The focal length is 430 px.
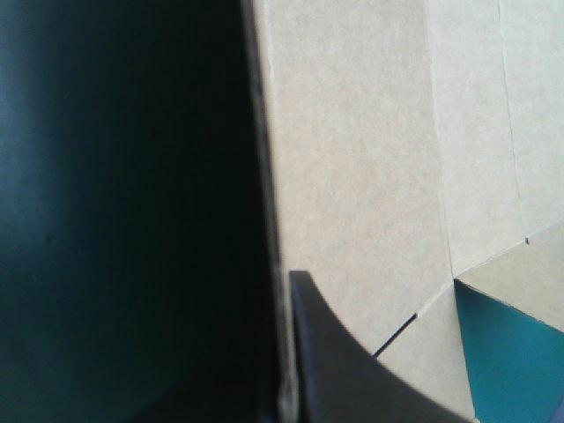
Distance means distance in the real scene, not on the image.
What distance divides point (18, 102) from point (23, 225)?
4.5 centimetres

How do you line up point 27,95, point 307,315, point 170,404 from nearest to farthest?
point 170,404, point 307,315, point 27,95

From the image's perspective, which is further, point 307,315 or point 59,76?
point 59,76

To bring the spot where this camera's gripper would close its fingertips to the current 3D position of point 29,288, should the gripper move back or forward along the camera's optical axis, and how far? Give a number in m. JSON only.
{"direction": "forward", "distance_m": 0.043}

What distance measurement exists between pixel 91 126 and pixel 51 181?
2.6cm

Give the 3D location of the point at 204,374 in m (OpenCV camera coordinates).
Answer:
(-0.012, 0.030, 0.072)

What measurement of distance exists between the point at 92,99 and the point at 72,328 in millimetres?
90

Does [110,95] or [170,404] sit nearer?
[170,404]

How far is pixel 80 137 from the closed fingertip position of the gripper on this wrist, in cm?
10.6

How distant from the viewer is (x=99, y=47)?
173mm

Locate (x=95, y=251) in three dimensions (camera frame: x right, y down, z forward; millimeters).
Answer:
(-73, 25, 175)

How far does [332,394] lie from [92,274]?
0.450 feet

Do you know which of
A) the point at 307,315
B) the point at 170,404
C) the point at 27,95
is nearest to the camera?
the point at 170,404

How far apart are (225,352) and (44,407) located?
0.13 m

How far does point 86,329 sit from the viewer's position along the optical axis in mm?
174

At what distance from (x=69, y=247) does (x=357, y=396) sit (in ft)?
0.46

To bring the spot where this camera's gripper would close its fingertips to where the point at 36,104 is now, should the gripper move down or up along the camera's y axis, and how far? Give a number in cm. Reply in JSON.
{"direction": "up", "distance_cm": 6.3}

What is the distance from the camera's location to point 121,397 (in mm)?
181

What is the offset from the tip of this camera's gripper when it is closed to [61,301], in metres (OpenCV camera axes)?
(-0.085, 0.012, 0.049)

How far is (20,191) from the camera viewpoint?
6.34 inches

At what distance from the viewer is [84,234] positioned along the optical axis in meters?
0.17

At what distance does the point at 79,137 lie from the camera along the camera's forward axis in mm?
170

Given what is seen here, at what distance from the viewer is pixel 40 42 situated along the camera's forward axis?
16.3 cm

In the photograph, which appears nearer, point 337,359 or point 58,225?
point 337,359

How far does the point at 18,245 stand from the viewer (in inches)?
6.35

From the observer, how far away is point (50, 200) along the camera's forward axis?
166mm

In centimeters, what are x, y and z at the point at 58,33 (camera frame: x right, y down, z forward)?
(-8.3, -5.9, 16.6)
